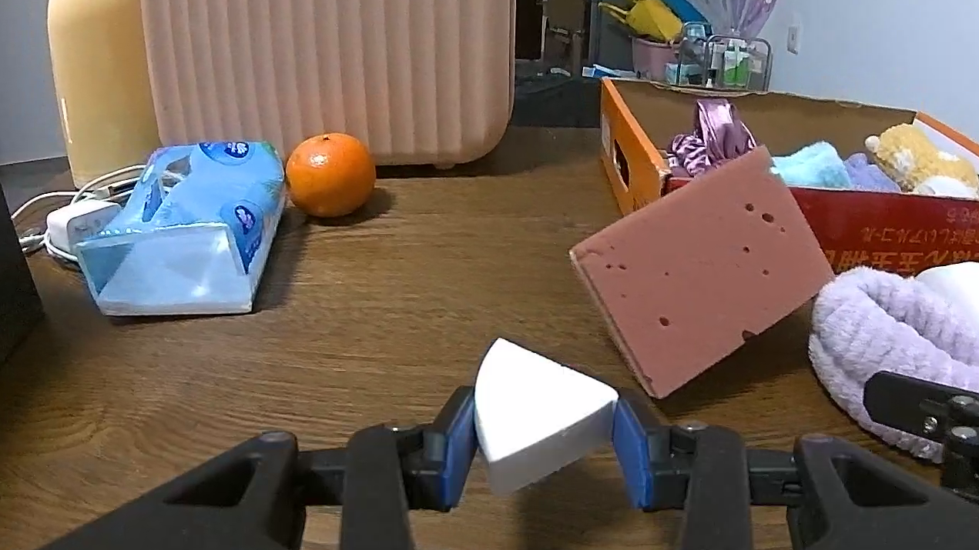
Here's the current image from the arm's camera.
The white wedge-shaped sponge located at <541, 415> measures 32 millimetres across.
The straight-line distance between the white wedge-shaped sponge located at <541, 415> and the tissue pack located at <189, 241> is 220 millimetres.
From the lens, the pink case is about 366 millimetres away.
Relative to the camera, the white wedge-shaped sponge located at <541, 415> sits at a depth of 140 millimetres.
